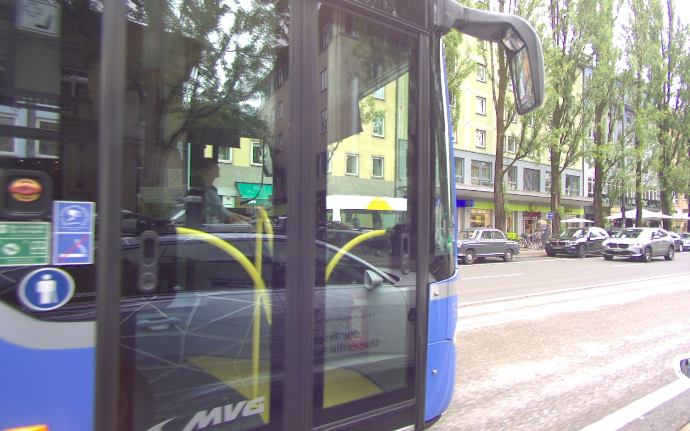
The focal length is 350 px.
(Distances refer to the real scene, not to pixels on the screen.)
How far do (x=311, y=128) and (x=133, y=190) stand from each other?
1.68 metres

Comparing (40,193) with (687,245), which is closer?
(40,193)

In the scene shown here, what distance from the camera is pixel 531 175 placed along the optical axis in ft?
117

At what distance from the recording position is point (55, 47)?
1220 millimetres

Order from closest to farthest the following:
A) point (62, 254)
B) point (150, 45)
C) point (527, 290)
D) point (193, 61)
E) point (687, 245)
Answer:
1. point (150, 45)
2. point (193, 61)
3. point (62, 254)
4. point (527, 290)
5. point (687, 245)

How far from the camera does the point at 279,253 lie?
94.3 inches

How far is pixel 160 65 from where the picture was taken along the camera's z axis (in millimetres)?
1240

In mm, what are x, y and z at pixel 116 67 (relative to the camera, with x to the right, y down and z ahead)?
(-810, -507, 1239)

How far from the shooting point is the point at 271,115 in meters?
3.19

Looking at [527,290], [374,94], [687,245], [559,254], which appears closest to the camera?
[374,94]

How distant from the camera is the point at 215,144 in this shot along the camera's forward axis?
49.6 inches

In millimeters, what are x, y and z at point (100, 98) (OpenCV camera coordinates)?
(-821, -380, 1174)

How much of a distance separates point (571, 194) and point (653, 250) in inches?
788

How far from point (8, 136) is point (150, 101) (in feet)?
1.33

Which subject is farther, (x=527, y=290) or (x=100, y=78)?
(x=527, y=290)

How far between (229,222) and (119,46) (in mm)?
675

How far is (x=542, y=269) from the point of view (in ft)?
40.2

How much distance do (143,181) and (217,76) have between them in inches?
18.9

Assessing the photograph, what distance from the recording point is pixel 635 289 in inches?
302

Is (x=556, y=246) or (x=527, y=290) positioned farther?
(x=556, y=246)

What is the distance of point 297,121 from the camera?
2.92 m

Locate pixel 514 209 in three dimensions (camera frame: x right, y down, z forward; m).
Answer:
(16.19, -0.82, 34.38)

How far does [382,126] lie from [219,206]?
0.87 metres
